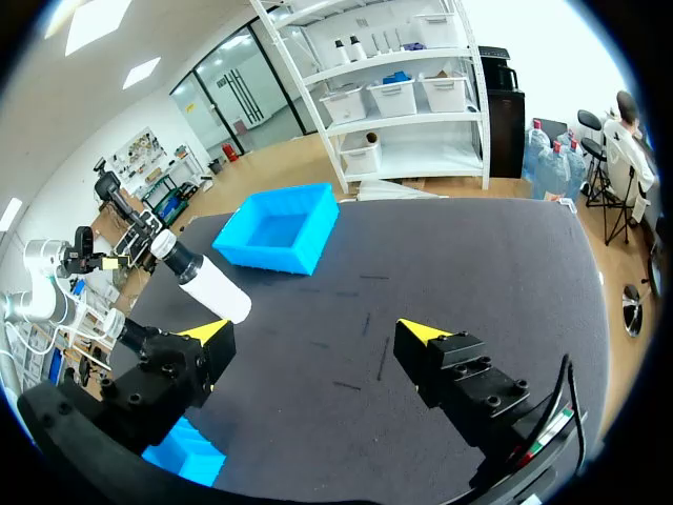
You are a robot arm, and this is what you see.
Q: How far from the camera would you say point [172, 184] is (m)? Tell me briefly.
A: The distance from the camera to point [172, 184] is 3.466 m.
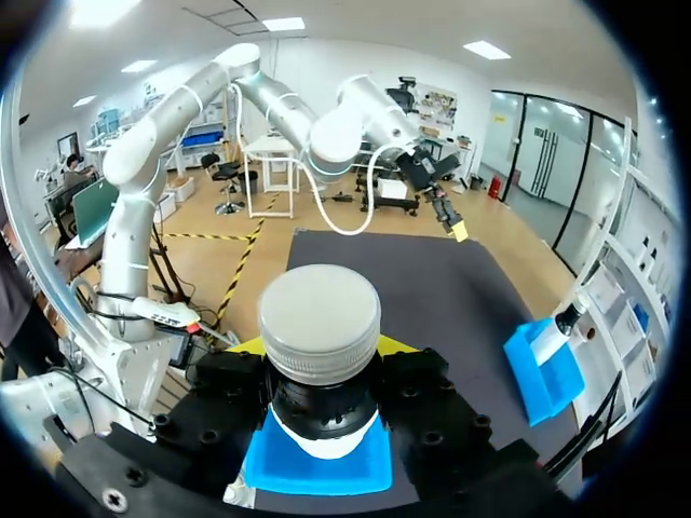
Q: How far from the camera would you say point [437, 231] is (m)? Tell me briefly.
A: The distance from the camera to point [437, 231] is 2.308 m.
